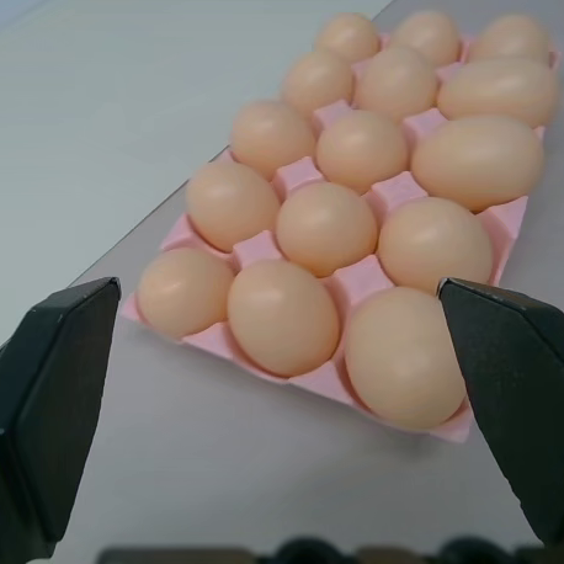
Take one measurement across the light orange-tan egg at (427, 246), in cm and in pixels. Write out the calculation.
Actual size ≈ 4.1 cm
Endpoints: (378, 257), (486, 233)
Size in pixels = √((486 - 378)² + (257 - 233)²) = 111 px
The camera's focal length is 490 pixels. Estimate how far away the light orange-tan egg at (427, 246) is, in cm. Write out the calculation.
Depth = focal length · actual size / size in pixels = 490 · 4.1 / 111 = 18.1 cm
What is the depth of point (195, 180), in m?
0.220
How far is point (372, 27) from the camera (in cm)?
28.1
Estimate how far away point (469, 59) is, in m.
0.253
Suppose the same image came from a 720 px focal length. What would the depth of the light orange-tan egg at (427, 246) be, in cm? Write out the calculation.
Depth = focal length · actual size / size in pixels = 720 · 4.1 / 111 = 26.6 cm
